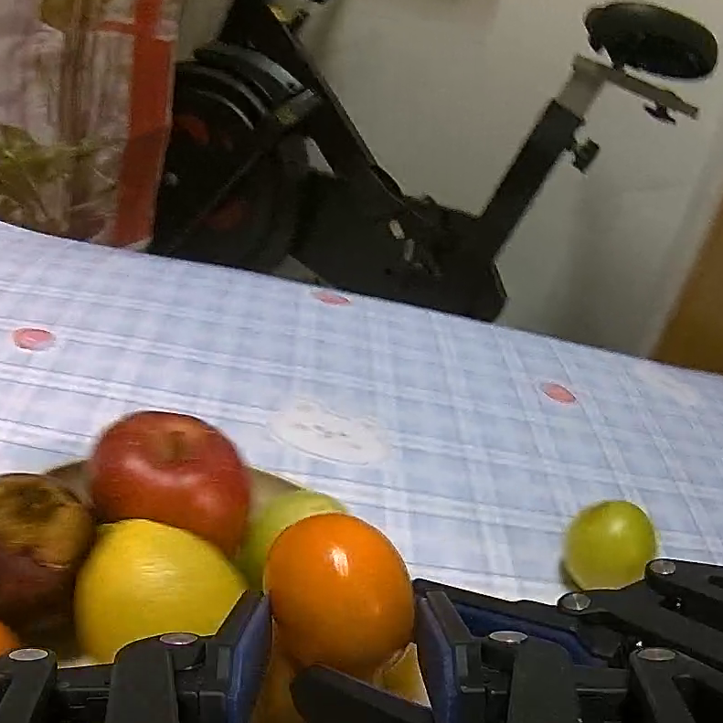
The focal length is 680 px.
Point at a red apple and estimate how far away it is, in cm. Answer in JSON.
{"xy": [172, 476], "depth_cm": 23.6}
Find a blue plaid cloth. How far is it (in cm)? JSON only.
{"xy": [446, 415], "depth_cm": 41.6}
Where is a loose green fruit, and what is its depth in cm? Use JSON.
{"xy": [611, 543], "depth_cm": 29.5}
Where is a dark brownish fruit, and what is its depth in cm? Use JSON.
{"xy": [21, 543], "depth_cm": 20.0}
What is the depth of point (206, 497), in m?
0.238
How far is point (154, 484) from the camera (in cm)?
23.2
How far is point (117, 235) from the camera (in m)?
1.123
